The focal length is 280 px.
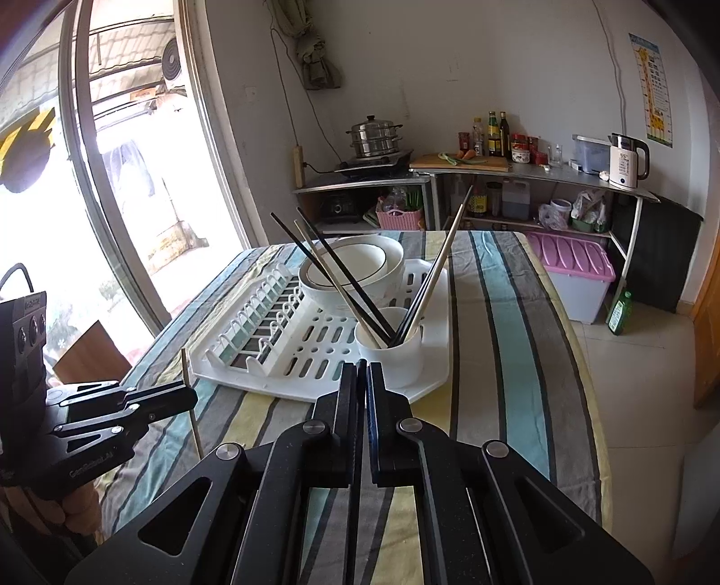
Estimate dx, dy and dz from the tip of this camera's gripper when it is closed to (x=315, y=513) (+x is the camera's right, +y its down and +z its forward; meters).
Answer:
(-0.040, 0.156, 0.066)

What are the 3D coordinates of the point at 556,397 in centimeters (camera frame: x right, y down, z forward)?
(21.6, 10.3, 23.1)

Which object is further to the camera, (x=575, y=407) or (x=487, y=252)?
(x=487, y=252)

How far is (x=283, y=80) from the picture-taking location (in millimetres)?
1112

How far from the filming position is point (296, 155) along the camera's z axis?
1281 mm

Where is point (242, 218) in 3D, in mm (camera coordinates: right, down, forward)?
(-571, -411, 1248)

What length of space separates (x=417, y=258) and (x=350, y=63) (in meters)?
1.524

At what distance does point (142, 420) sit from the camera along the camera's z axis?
0.391 ft

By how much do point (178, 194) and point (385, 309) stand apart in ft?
11.524

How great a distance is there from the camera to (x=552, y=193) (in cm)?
118.4

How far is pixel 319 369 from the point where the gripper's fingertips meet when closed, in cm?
21.8

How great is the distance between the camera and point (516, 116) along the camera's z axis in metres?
1.038

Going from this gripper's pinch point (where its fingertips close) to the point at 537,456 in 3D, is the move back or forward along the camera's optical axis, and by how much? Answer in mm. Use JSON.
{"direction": "forward", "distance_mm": 61}

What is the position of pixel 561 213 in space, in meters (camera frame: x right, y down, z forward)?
(1.050, -0.455, 1.090)

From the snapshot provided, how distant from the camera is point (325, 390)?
0.301 m

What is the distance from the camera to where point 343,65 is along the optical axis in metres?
1.222

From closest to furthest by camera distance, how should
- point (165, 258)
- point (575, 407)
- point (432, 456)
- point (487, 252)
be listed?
point (432, 456)
point (575, 407)
point (487, 252)
point (165, 258)

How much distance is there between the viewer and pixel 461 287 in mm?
419

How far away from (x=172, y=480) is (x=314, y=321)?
12.15 inches

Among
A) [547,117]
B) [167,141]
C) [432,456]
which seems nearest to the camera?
[432,456]

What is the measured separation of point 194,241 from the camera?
3.310 m

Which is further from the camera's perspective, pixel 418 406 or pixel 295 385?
pixel 295 385

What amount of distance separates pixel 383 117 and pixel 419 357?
159.8 centimetres

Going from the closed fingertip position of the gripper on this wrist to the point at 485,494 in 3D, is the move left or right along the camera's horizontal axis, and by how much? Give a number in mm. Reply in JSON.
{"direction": "right", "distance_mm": 32}

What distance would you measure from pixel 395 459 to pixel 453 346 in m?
0.283

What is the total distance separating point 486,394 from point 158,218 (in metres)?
4.012
